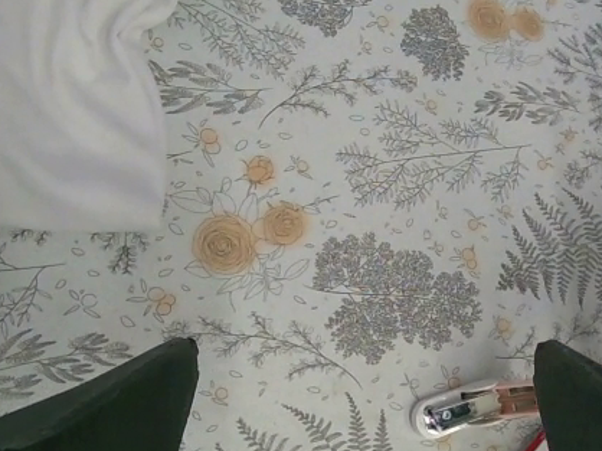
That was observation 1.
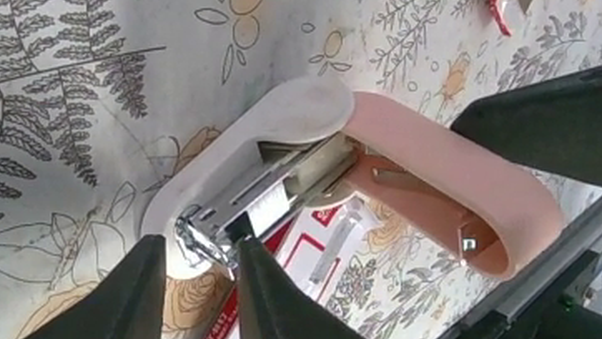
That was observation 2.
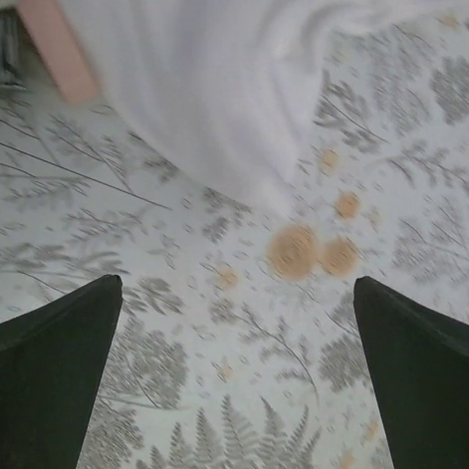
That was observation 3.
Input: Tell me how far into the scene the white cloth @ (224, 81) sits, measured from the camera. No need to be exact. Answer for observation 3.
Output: Estimated at 8 inches.
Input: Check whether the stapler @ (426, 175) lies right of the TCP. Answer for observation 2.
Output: yes
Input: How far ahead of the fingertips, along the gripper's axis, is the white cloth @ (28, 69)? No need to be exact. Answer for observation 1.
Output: 8 inches forward.
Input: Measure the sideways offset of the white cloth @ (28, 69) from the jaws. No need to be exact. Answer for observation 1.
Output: Looks like 7 inches to the left.
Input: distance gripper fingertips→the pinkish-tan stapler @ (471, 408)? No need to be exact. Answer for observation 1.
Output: Close to 10 inches.
